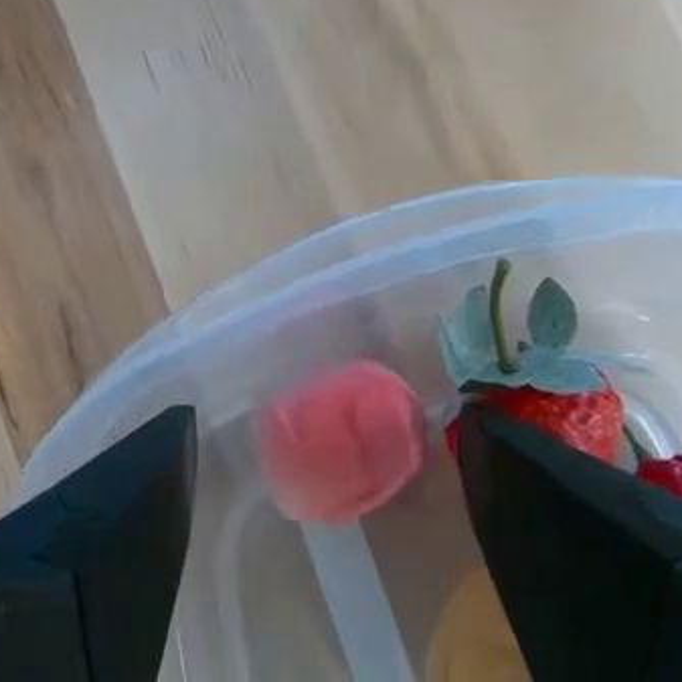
Q1. wrist camera vertical offset from the gripper axis to the glossy red strawberry seen at (535, 393)
I need it in meters.
A1. 0.004m up.

